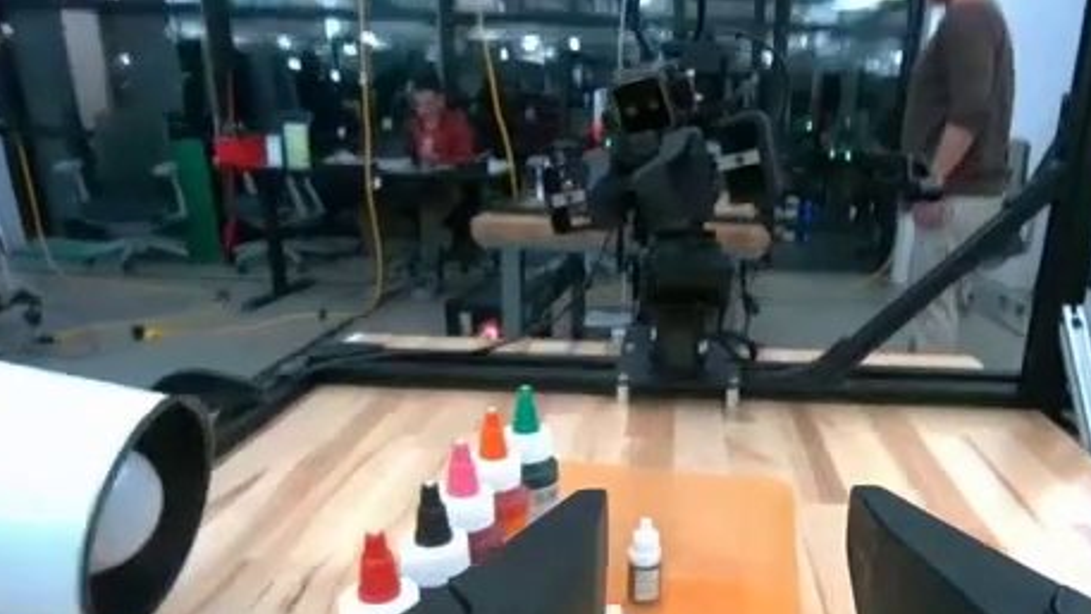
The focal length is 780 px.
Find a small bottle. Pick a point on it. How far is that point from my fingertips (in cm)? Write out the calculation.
Where the fingertips would meet: pixel (735, 527), depth ≈ 11.0 cm
Small bottle: pixel (645, 553), depth ≈ 43.8 cm
Ahead = object depth − fingertip depth = 43.8 − 11.0 = 32.8 cm
Right of the fingertips ≈ -2.0 cm
Down from the fingertips ≈ 7.2 cm
Distance = √(ahead² + right² + down²) = √(32.8² + (-2.0)² + 7.2²) = 33.6 cm
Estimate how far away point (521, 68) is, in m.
4.198
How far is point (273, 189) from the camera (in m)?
4.351
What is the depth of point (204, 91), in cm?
434.5
